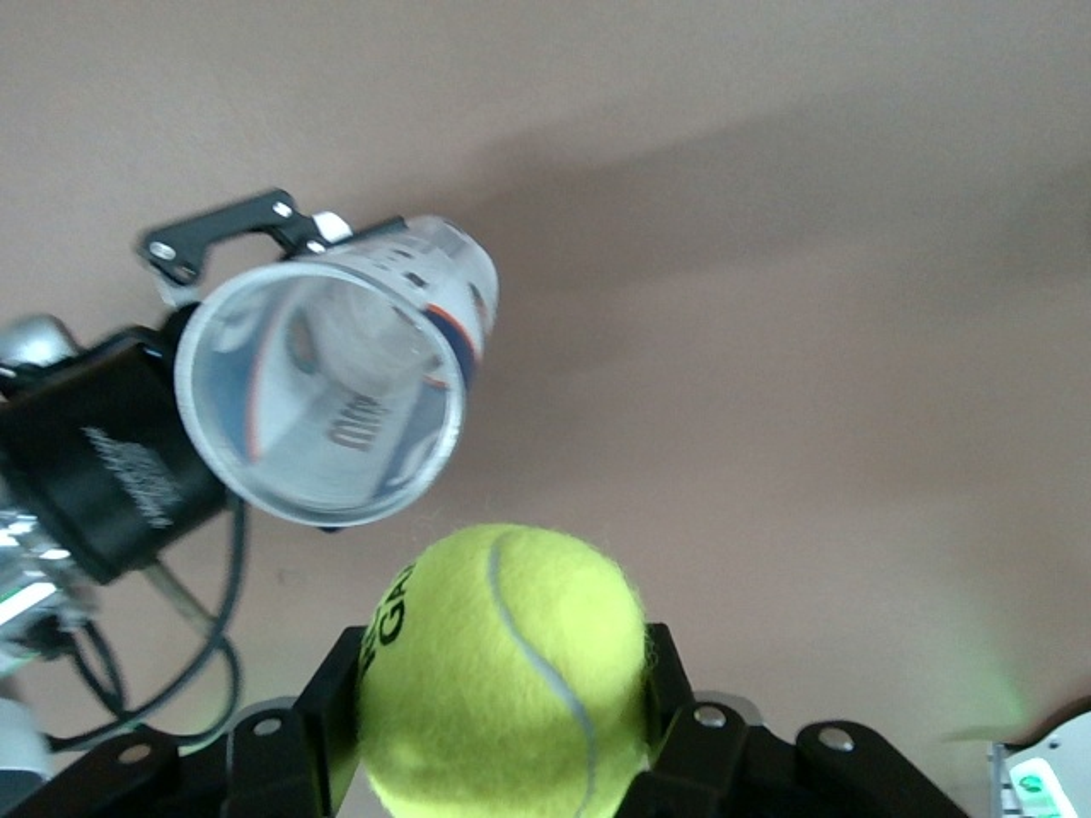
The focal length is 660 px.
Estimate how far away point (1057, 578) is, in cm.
47.4
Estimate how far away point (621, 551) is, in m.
0.507
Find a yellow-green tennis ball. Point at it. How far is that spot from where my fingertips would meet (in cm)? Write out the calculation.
Where the fingertips would meet: at (506, 651), depth ≈ 16.4 cm
Yellow-green tennis ball: at (502, 660), depth ≈ 12.1 cm
Ahead = object depth − fingertip depth = 12.1 − 16.4 = -4.3 cm
Right of the fingertips ≈ 0.2 cm
Down from the fingertips ≈ -1.4 cm
Total distance = √(ahead² + right² + down²) = √((-4.3)² + 0.2² + (-1.4)²) = 4.5 cm
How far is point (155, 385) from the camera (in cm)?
22.3
